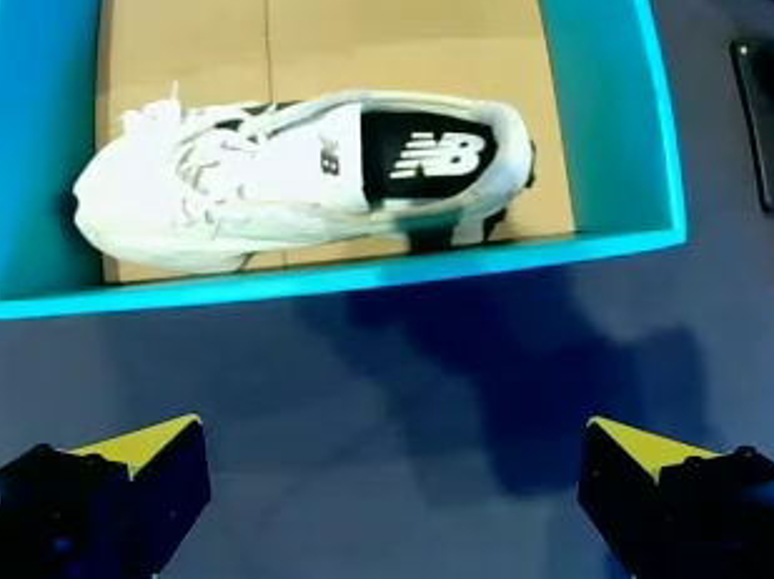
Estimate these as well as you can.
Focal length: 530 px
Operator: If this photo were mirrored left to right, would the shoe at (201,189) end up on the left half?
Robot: no
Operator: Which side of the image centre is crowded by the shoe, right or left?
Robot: left
